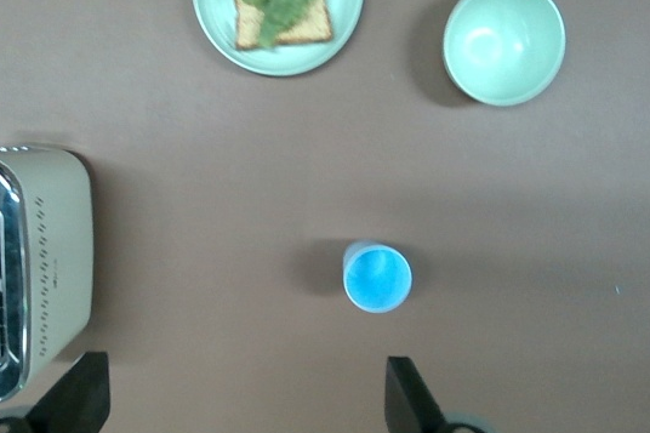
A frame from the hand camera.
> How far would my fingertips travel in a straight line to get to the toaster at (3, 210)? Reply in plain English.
The toaster at (3, 210) is located 367 millimetres from the end effector's fingertips.
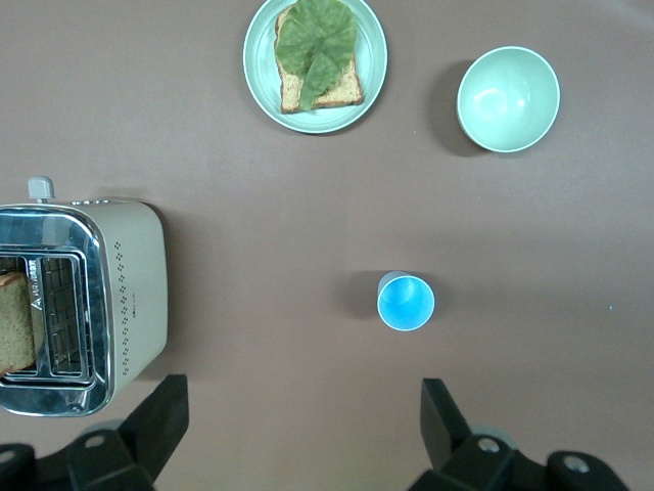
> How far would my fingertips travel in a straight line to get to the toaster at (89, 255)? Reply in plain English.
The toaster at (89, 255) is located 376 millimetres from the end effector's fingertips.
